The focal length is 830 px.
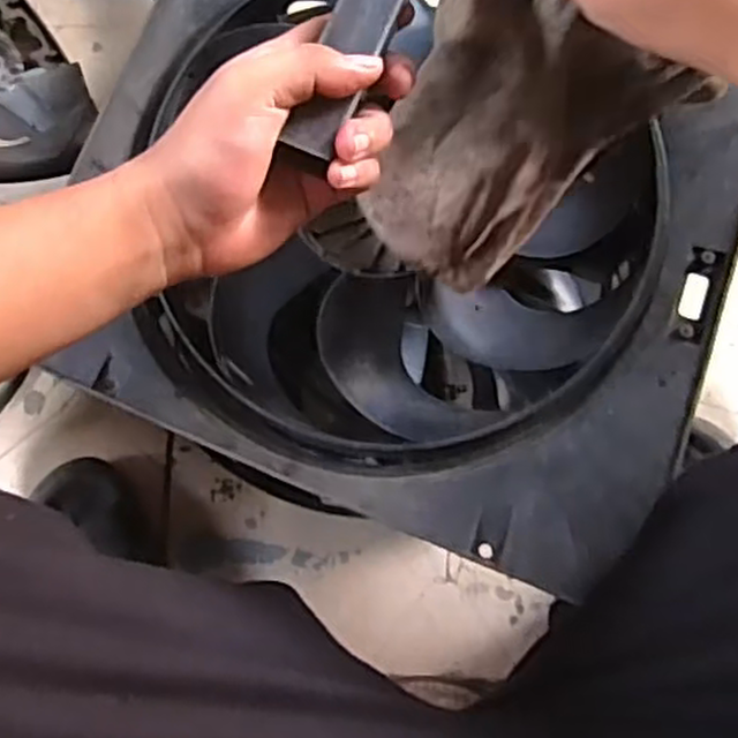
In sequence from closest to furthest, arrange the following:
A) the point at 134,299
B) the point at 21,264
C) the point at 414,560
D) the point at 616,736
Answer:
the point at 21,264, the point at 134,299, the point at 616,736, the point at 414,560

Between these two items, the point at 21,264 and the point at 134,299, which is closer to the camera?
the point at 21,264

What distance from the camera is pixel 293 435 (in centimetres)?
61.1

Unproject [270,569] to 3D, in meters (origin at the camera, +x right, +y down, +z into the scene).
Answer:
(-0.092, 0.165, 0.773)

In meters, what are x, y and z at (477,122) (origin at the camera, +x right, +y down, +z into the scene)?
(0.063, -0.147, 0.481)

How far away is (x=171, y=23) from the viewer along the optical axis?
0.61m

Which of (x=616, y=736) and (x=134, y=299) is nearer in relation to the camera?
(x=134, y=299)

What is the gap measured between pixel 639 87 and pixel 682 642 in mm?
273

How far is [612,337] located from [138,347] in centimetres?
32.4

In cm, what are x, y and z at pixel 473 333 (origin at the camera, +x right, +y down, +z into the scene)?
(6.9, -3.0, 59.8)

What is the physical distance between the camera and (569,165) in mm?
513

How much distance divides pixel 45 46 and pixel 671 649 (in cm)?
69.6

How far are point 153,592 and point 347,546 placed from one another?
1.349 ft

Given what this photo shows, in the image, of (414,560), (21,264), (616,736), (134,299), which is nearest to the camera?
(21,264)

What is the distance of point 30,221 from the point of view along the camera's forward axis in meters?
0.33

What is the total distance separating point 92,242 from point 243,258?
0.07 m

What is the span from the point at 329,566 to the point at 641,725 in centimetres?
37.7

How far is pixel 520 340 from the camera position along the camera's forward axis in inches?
23.41

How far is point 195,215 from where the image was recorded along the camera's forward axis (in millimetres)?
351

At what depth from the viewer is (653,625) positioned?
440mm

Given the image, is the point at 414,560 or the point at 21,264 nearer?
the point at 21,264

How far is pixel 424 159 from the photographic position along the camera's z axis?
1.649 ft

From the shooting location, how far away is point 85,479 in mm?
729
